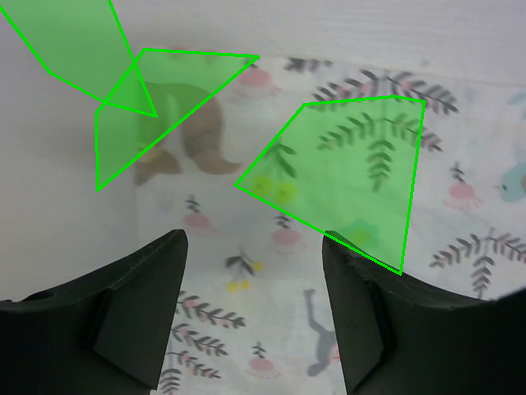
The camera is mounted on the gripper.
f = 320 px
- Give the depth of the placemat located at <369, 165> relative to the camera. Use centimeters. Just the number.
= 19.2
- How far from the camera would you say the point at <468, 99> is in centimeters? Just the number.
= 18.1
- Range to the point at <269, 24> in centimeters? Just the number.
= 17.2
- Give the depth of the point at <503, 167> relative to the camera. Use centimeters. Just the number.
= 19.1
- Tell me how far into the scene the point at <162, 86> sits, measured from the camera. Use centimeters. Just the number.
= 18.2
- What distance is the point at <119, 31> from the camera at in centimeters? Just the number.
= 17.4
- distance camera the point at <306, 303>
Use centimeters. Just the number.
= 21.8
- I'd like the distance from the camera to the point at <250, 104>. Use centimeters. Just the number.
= 18.3
